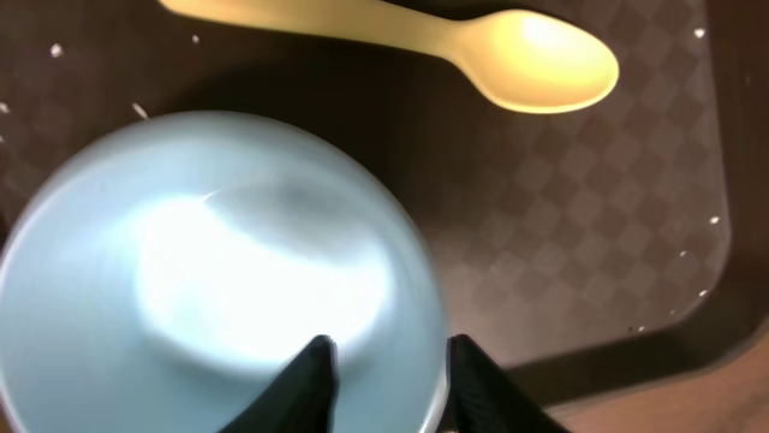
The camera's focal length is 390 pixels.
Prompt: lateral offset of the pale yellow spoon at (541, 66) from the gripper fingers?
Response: 5.5 cm right, more or less.

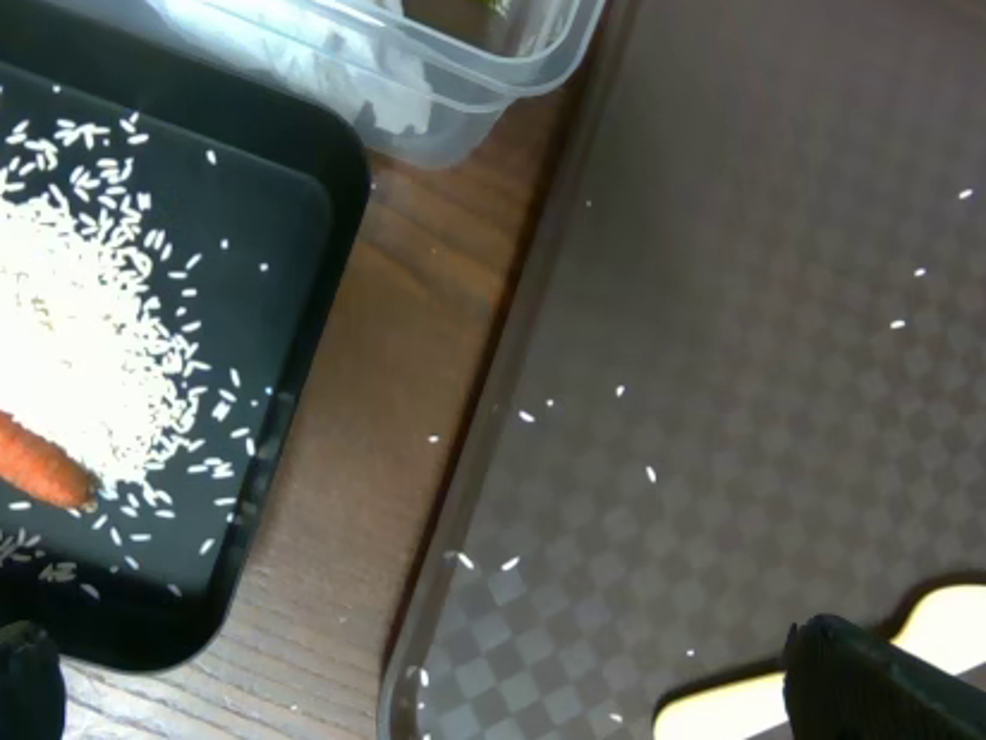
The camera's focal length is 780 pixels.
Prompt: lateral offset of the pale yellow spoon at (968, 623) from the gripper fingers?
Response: 22.3 cm right, more or less.

